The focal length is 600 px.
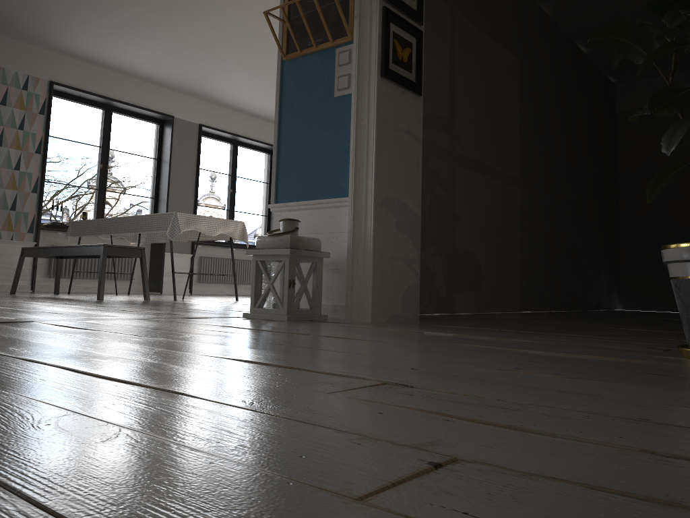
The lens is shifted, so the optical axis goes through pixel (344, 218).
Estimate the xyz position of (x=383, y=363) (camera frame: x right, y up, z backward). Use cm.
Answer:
(8, -30, -123)

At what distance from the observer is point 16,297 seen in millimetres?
4795

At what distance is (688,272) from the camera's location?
150cm

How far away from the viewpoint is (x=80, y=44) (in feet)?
23.7

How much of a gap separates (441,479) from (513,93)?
5.18 meters

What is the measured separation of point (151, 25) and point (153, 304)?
3730 millimetres

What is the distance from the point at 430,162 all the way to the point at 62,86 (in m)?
5.58

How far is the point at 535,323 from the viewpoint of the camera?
3220mm

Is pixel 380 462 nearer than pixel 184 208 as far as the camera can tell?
Yes

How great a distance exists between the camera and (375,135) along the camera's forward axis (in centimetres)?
284

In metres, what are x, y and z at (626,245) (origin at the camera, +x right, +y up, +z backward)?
(3.64, -0.36, -7.72)

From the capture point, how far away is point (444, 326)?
2656 millimetres

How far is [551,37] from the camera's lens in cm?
612

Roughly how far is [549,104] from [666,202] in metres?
2.65

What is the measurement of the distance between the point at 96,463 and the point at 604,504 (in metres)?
0.40

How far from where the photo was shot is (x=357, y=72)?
2922 mm

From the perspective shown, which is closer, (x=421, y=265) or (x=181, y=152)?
(x=421, y=265)

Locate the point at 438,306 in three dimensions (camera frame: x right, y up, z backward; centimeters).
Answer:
(64, -60, -409)

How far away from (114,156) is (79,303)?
40.7 m

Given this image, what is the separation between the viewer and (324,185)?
3.04m

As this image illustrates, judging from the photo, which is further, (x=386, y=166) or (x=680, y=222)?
(x=680, y=222)

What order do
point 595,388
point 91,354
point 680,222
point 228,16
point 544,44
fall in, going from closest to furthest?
point 595,388
point 91,354
point 544,44
point 228,16
point 680,222

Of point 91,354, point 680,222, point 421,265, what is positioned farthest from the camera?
point 680,222
